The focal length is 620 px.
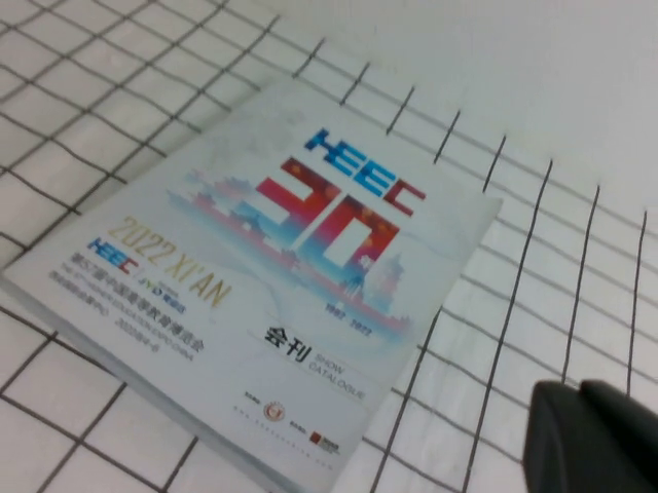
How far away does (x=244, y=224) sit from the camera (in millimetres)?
418

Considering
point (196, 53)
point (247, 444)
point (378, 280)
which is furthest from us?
point (196, 53)

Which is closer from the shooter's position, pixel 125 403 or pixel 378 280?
pixel 125 403

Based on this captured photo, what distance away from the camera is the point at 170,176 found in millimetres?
427

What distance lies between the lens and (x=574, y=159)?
0.586 metres

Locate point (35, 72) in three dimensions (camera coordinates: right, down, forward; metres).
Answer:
(-0.217, -0.140, 0.469)

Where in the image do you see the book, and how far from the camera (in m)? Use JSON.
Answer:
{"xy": [279, 278], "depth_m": 0.399}

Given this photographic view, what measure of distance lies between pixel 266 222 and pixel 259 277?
49 millimetres

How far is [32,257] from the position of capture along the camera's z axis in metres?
0.357

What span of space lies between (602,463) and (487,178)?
0.487 meters

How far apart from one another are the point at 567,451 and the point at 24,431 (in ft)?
0.959

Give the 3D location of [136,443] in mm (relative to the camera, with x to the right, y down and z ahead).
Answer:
(-98, 94, 323)

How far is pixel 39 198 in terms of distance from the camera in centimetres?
40.1

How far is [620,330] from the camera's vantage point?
484 mm

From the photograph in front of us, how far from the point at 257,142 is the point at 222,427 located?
0.760 feet

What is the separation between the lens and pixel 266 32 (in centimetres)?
58.9

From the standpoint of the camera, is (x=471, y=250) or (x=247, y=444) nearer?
(x=247, y=444)

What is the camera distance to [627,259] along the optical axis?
21.26 inches
